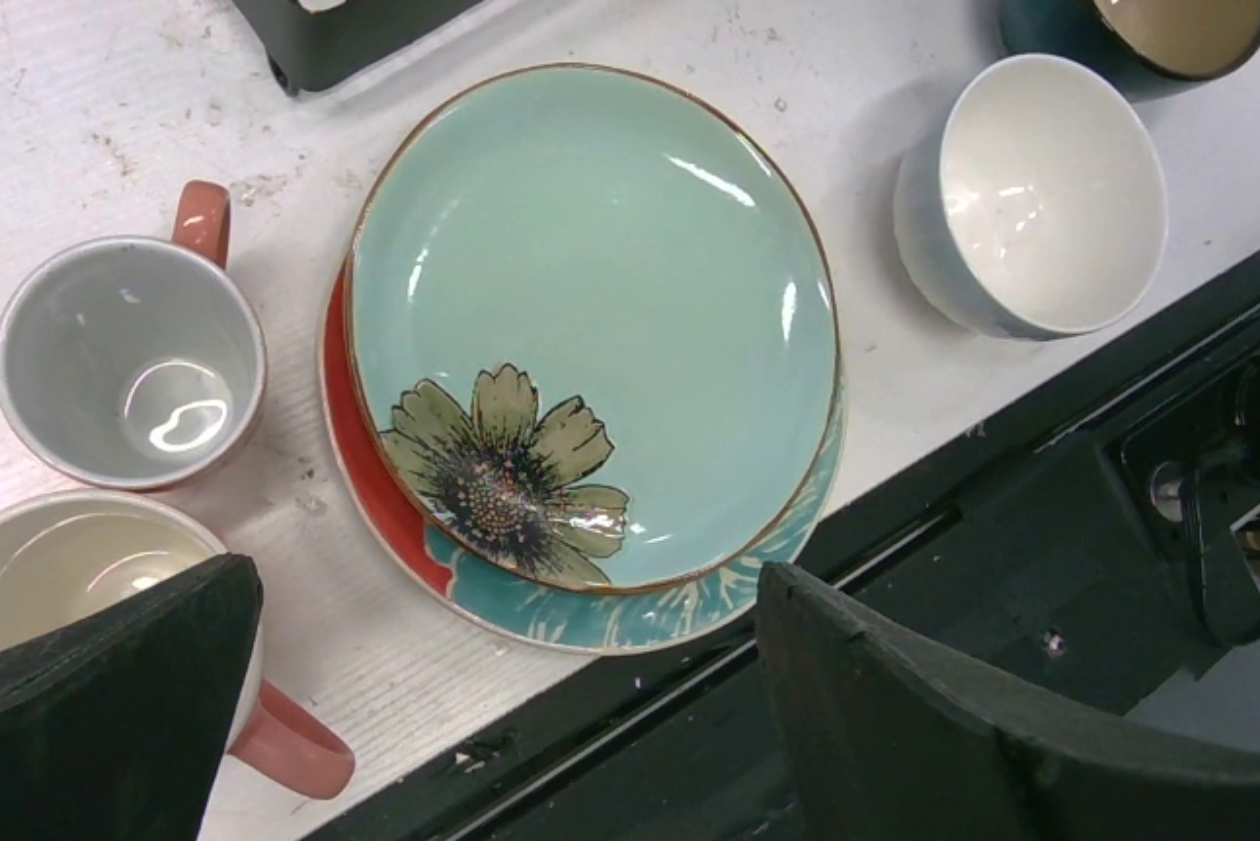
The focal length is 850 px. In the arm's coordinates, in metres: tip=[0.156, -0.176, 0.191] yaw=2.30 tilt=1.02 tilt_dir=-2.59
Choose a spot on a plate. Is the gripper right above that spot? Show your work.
Plate: at (591, 320)
Where the gripper would land: (400, 571)
Error right in the image ≈ 0.074 m
Error up in the image ≈ 0.099 m
Image right, in the arm's axes = (cos(yaw), sin(yaw)) = (cos(2.30), sin(2.30)) = (-0.666, 0.746)
Image up, in the arm's axes = (-sin(yaw), cos(yaw)) = (-0.746, -0.666)
Move = error right · image right + error up · image up = 0.074 · (-0.666, 0.746) + 0.099 · (-0.746, -0.666) = (-0.123, -0.011) m
New position = tip + move = (0.156, -0.176) + (-0.123, -0.011) = (0.033, -0.187) m
Distance to move = √((-0.123)² + (-0.011)²) = 0.123 m
Lined up (within 0.02 m)? 0.123 ≥ 0.02, so no
